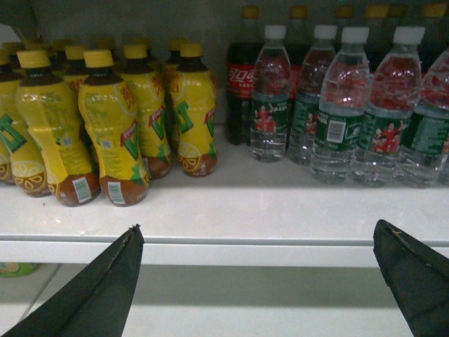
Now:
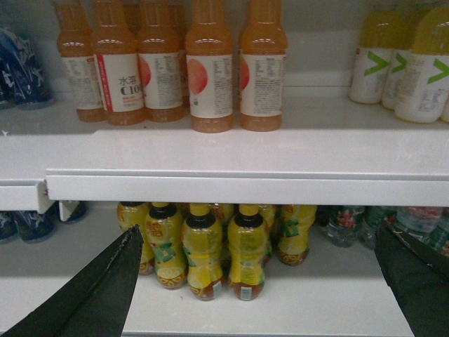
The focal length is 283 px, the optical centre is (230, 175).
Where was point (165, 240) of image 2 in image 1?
[1, 114]
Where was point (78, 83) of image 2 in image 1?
out of view
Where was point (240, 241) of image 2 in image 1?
[85, 104]
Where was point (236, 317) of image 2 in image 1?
[100, 221]
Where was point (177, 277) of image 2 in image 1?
[35, 176]
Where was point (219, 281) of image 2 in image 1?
[82, 178]
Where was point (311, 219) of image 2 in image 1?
[208, 105]
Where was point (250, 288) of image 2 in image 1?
[118, 184]
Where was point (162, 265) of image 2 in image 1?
[13, 158]
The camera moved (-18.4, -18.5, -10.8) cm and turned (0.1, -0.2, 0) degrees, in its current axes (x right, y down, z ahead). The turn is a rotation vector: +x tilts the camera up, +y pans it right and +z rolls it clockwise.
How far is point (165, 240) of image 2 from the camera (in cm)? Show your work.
In image 1: (1, 114)
Lens distortion: small
Without the rotation = (1, 114) rotated by (-0.1, 0.2, 0) degrees = (3, 115)
Disparity in x = 3 − 165 = -162 px
Pixels from centre = 3 − 230 = -227 px
Depth = (focal length × move right − pixels from centre × move ahead) / disparity = (283 × (-18.4) − (-227) × (-10.8)) / (-162) = (-5207.2 − 2451.6) / (-162) = -7658.8 / (-162) = 47.3 cm
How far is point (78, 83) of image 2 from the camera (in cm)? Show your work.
In image 1: out of view, so can't triangulate
Depth ≈ 44.8 cm
